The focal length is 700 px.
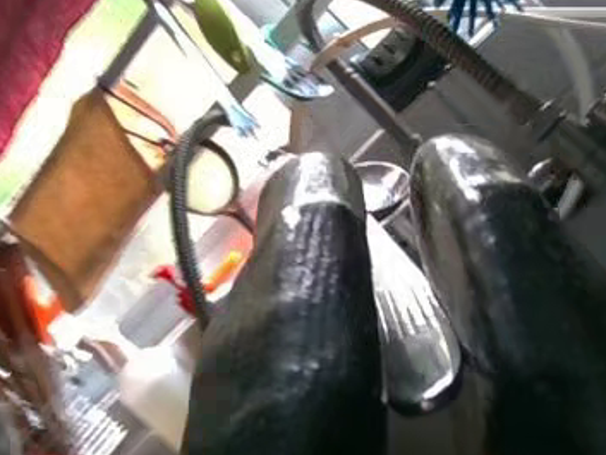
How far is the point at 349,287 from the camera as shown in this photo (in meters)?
0.066

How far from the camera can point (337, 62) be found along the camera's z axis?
1.732ft

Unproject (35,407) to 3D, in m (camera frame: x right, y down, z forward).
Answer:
(-0.301, 0.202, 0.780)

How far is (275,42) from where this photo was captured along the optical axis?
1.837 feet

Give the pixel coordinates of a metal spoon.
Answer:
(409,328)

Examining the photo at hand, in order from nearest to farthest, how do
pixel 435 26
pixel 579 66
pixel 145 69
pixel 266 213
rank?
pixel 266 213 → pixel 435 26 → pixel 579 66 → pixel 145 69

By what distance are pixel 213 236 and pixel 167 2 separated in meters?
0.256

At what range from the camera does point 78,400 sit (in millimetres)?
820

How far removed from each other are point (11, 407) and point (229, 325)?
0.764m

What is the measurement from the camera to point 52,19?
68.6cm

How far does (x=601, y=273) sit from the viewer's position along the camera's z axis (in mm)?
68

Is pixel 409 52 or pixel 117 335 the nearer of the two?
pixel 409 52

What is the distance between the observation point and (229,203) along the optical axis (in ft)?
2.219

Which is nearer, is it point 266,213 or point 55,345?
point 266,213

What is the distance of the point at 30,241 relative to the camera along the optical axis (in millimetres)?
771

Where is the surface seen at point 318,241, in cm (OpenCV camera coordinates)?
(0.2, 0.1, 6.9)

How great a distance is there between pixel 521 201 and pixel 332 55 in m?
0.471

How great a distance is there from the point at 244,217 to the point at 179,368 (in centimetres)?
20.0
